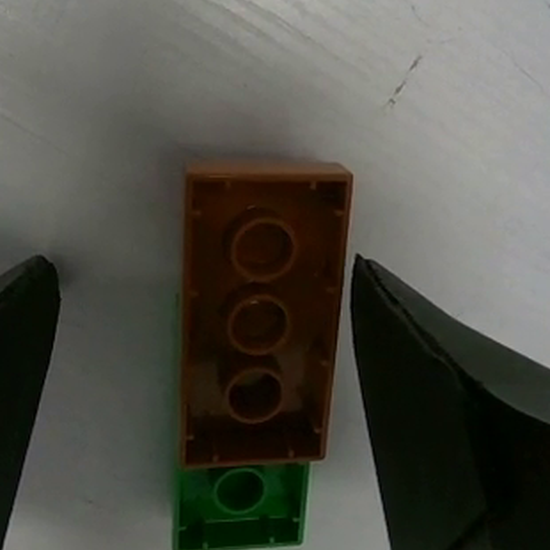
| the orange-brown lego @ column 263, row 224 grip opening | 3.0 cm. |
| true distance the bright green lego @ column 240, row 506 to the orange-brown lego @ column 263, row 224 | 7.4 cm. |
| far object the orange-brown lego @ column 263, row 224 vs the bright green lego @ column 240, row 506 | The bright green lego. |
